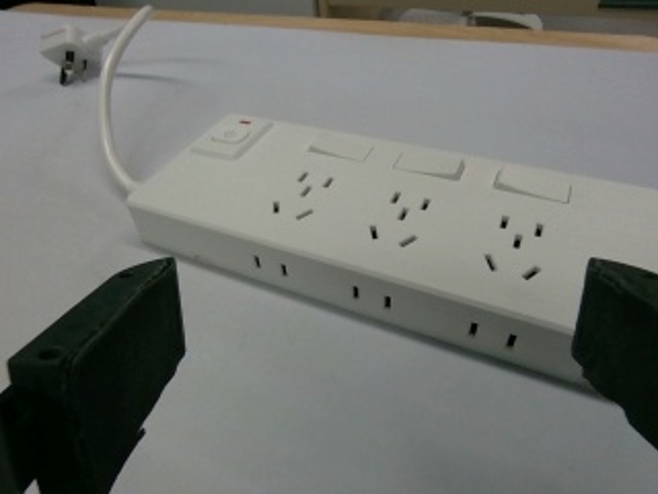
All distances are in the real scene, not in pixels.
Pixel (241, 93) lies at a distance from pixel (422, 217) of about 204mm.
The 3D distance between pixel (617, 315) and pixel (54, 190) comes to 274mm.
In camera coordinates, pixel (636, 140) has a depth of 241mm.
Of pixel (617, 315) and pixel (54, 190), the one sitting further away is pixel (54, 190).
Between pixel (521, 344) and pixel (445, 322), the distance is 26mm.
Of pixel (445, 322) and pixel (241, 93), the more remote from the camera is pixel (241, 93).
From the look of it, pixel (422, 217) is 176mm from the camera.
